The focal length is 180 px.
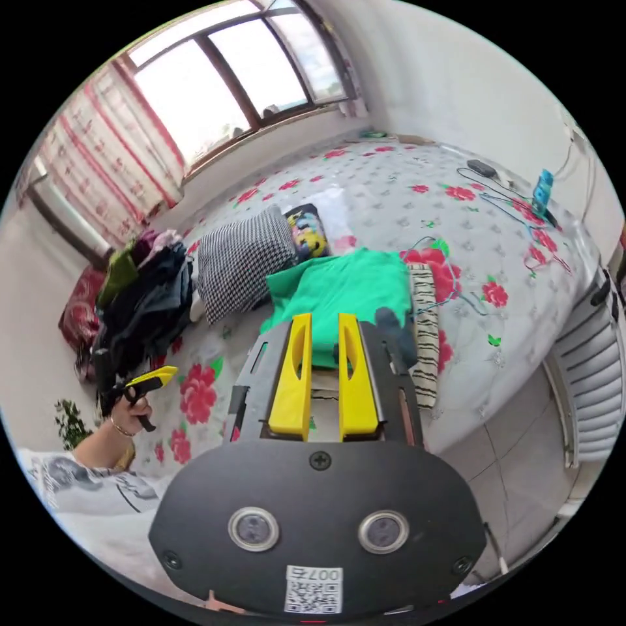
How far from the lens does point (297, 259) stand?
38.6cm

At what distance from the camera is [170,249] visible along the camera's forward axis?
385 millimetres
